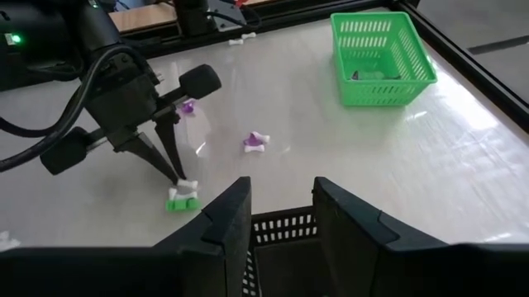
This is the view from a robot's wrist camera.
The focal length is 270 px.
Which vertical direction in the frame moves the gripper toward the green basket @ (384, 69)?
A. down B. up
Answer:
B
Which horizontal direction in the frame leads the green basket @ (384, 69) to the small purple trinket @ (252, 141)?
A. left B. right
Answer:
A
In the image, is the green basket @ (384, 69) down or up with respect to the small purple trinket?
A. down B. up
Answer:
B
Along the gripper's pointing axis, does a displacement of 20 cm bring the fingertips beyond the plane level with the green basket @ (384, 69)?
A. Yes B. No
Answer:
B
